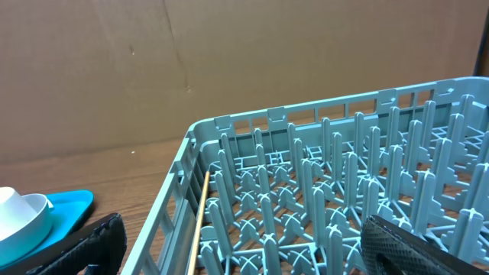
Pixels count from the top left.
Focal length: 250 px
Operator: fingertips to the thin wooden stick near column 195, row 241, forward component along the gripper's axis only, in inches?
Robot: Around 5.7 in.
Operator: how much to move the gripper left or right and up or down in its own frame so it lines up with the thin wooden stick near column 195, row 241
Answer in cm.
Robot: Left: 5.7 cm / down: 16.7 cm.
